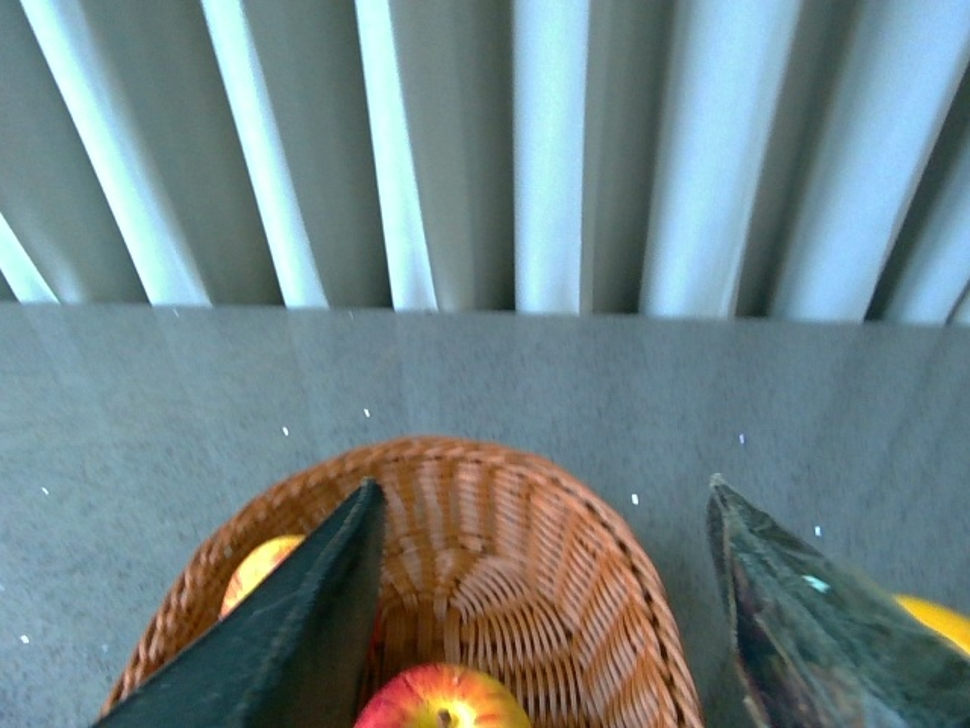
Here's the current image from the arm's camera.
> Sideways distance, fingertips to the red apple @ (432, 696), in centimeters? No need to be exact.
3 to the left
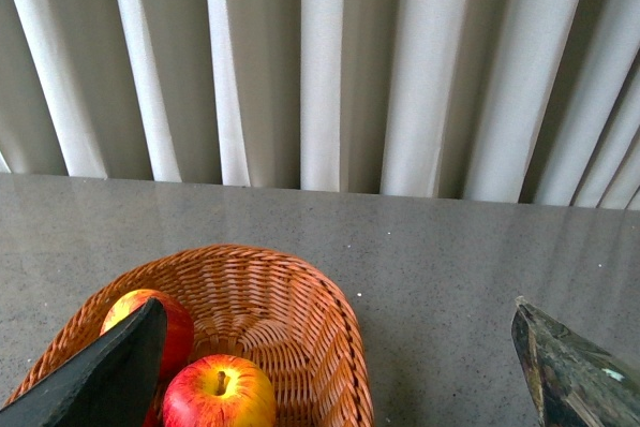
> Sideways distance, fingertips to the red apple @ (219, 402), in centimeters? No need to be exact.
6 to the left
